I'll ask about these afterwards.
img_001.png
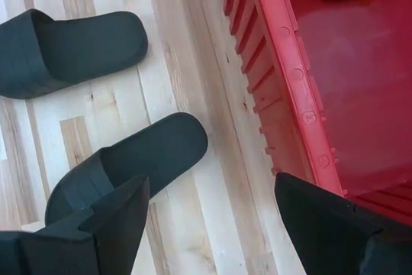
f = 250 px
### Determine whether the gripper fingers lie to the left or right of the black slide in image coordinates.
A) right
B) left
A)

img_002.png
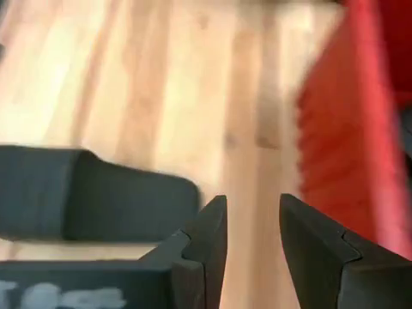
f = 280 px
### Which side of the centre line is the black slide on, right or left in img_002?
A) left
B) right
A)

